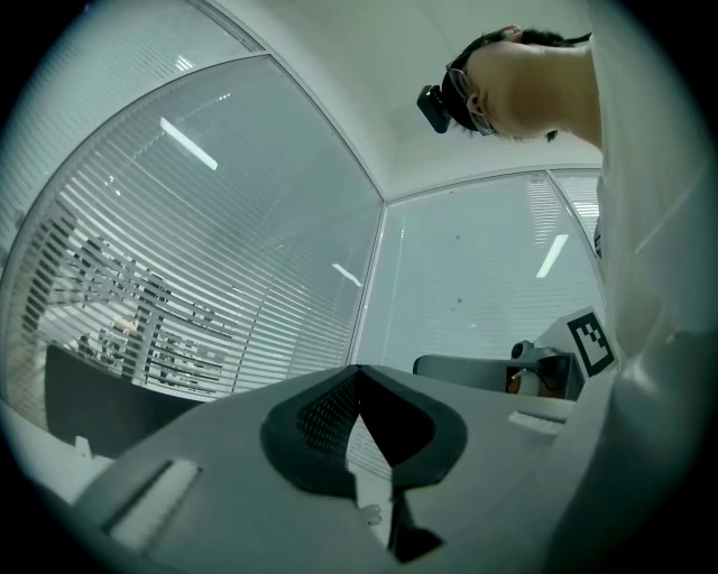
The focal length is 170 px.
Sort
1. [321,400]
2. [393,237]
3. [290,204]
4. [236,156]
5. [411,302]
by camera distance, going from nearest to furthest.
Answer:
[321,400] < [236,156] < [290,204] < [411,302] < [393,237]

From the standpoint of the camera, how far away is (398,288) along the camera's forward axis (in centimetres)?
82.8

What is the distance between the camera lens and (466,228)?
2.488 ft

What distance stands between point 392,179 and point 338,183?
68.0 cm

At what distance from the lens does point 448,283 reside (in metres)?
0.710

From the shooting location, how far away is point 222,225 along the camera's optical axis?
360mm

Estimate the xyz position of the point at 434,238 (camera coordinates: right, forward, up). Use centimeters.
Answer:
(37.6, 83.0, 23.9)

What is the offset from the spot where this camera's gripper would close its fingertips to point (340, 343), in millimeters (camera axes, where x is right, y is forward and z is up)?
(-107, 622, -215)

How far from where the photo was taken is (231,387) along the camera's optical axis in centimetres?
34.9

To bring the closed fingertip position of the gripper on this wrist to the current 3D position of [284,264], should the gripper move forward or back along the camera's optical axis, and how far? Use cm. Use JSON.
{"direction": "forward", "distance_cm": 41.2}

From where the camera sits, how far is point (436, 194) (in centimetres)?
93.5

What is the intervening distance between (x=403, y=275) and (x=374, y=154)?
92.3cm

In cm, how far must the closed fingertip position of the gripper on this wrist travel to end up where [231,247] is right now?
47.6

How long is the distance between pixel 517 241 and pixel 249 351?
1109 millimetres

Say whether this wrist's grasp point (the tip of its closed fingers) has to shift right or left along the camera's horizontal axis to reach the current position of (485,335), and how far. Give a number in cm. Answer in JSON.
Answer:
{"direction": "right", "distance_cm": 46.0}

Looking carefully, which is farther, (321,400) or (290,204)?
(290,204)

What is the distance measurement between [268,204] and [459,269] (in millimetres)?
793

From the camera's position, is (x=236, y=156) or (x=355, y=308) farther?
(x=355, y=308)

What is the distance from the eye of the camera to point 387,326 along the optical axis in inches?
30.60

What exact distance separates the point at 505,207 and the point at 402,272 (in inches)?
25.85

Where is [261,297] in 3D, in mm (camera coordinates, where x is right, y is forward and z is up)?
(-297, 456, -41)

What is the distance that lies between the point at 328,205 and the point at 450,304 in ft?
2.211

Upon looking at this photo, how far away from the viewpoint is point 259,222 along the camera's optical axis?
17.60 inches

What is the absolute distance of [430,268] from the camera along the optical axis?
78.2 centimetres

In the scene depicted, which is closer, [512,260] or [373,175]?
[512,260]

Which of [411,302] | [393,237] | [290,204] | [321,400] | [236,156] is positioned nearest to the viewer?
[321,400]

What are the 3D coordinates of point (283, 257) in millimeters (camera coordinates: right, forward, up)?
(-258, 518, 87)
